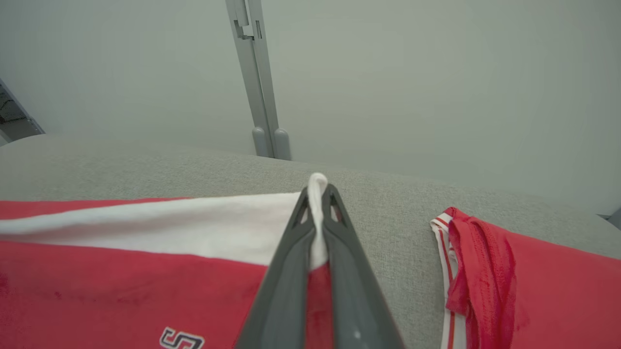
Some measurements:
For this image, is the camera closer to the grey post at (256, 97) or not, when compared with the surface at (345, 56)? nope
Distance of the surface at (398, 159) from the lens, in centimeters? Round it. 64 cm
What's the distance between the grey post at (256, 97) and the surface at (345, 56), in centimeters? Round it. 25 cm
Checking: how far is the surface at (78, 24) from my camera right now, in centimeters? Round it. 62 cm
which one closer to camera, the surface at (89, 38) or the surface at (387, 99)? the surface at (387, 99)
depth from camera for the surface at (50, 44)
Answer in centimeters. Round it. 68 cm
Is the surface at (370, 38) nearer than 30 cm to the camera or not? nope
